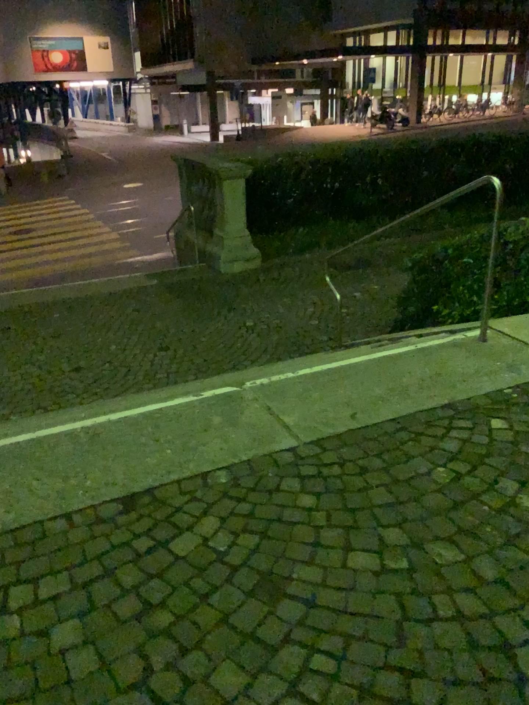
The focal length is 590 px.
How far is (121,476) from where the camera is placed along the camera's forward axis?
2.44 meters

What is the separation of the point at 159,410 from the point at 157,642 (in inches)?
54.5

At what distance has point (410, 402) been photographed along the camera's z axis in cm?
293

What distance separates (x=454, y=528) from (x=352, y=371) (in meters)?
1.33

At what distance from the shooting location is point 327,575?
1.89m

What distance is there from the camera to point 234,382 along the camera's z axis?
3.21m

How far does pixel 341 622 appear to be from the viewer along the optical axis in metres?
1.72

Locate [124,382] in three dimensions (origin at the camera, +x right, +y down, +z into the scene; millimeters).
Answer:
(-1170, 319, 4926)

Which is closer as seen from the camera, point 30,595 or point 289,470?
point 30,595

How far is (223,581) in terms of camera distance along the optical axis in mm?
1883

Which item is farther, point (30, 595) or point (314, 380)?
point (314, 380)

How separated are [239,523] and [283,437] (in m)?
0.61

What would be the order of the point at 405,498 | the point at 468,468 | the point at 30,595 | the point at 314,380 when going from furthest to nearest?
1. the point at 314,380
2. the point at 468,468
3. the point at 405,498
4. the point at 30,595

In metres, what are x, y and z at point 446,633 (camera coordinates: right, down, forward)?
(0.52, 0.82, 1.67)

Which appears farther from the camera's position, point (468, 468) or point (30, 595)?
point (468, 468)

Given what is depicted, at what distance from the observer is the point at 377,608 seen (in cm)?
176

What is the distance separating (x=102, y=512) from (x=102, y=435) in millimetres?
584

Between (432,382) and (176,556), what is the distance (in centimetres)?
171

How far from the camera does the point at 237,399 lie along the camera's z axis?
3016mm

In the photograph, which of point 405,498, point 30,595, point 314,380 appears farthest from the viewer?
point 314,380

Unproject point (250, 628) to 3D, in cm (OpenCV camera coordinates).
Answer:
(-4, 83, 171)

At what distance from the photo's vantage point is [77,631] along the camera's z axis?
1.72m

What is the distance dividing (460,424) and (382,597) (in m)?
1.14
